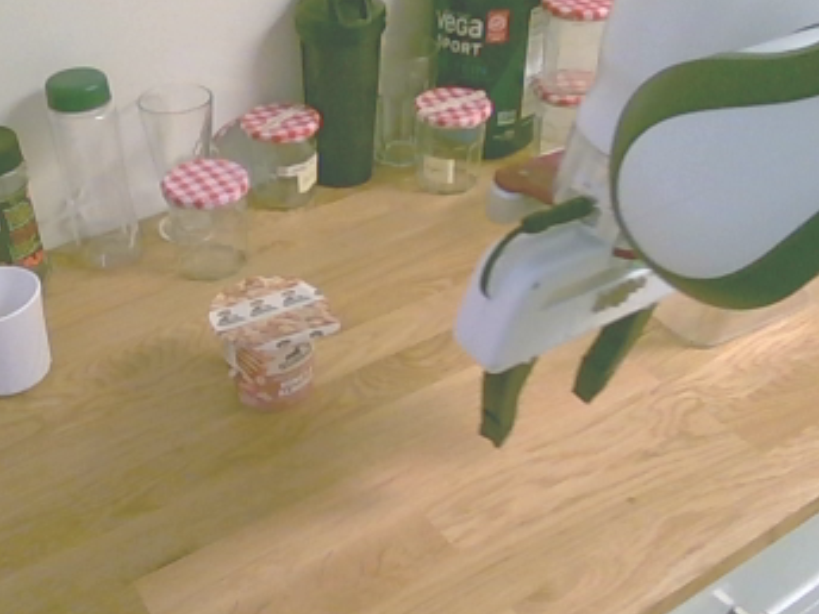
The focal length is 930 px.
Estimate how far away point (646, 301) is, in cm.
57.9
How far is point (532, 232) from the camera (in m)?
0.482
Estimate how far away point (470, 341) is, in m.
0.524
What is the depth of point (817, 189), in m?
0.322
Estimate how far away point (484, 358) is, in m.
0.518
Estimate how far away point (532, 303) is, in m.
0.502
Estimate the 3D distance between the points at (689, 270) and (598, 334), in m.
0.274
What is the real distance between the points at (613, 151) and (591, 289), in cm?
8.9
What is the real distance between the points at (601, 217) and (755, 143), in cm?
16.4
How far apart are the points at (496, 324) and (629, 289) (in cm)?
10.7
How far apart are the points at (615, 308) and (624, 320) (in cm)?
5.3
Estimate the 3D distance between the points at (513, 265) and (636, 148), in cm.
13.1
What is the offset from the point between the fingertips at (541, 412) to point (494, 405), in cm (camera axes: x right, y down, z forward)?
-4.3, -0.9, -4.3
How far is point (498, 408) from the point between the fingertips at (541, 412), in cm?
6.3
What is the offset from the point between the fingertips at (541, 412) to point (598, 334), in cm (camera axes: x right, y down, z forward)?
3.5, -5.4, -1.3
